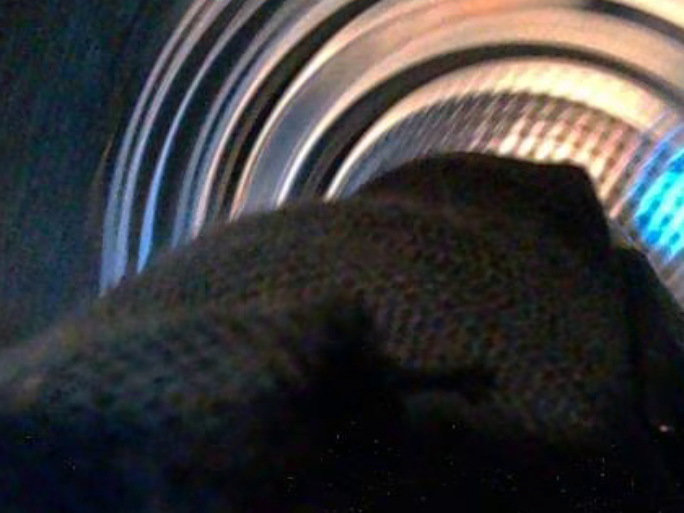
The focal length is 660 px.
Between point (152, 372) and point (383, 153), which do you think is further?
point (383, 153)

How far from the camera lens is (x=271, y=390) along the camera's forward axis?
2.90 inches

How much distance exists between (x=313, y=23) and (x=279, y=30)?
0.074ft

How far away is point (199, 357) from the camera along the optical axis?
7.4 cm

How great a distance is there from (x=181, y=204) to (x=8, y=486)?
399 mm

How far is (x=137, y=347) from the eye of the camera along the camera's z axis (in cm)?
7.5

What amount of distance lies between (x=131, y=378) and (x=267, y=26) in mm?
393

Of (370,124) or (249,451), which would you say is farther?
(370,124)

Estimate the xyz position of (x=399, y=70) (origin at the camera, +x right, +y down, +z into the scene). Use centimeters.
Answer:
(3.8, -12.0, 42.5)

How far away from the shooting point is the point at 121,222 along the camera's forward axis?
443mm

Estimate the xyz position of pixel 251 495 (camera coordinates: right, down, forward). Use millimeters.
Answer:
(-9, 24, 68)

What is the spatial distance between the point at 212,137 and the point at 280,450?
0.400 meters

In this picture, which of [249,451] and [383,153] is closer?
[249,451]

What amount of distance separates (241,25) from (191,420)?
39.8 centimetres

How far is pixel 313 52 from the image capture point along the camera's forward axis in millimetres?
435

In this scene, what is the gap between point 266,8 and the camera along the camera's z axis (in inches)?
16.72

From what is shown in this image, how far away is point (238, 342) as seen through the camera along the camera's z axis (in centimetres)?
7.6

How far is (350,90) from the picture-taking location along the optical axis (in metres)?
0.438

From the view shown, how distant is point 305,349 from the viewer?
7.7 centimetres

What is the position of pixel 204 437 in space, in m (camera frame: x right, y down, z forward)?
(-0.014, 0.018, 0.069)
